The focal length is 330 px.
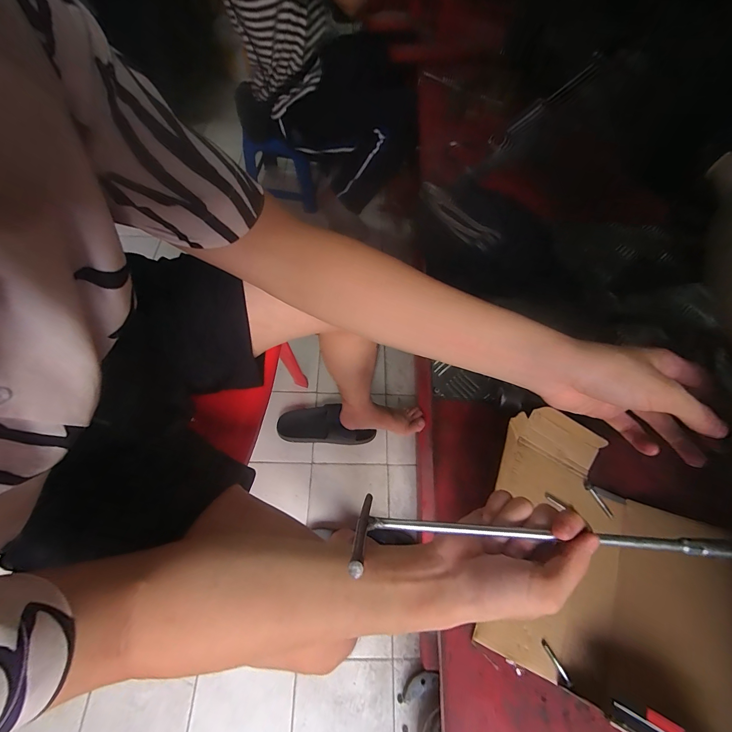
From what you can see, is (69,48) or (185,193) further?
(185,193)

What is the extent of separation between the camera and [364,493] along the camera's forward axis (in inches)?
32.80

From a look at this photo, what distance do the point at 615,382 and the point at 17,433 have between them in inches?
16.39

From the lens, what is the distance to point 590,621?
35.7cm

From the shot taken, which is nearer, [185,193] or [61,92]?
[61,92]

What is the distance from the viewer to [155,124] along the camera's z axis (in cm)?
20.6

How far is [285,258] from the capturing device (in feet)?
0.95

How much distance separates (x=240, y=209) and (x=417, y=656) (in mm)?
864

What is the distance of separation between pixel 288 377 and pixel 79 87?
0.81m

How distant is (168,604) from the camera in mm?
240

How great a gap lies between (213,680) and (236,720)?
79 millimetres

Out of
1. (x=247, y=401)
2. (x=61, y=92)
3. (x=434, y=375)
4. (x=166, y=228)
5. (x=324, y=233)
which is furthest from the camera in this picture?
(x=247, y=401)

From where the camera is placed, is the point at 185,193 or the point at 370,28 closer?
the point at 185,193

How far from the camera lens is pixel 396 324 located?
0.994 feet

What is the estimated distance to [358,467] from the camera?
866 mm

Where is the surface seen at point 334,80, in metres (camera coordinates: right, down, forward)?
(-0.082, -0.736, 0.862)

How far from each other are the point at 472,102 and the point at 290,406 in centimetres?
86.9

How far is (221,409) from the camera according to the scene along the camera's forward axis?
0.53 metres

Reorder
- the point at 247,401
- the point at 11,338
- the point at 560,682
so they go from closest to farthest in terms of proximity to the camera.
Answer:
1. the point at 11,338
2. the point at 560,682
3. the point at 247,401

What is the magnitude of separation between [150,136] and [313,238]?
12.6 cm

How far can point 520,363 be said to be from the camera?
26.8 cm

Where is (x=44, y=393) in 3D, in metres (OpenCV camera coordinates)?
(-0.225, 0.019, 0.235)

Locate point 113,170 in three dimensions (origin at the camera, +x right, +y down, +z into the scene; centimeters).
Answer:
(-15.6, -12.1, 20.7)
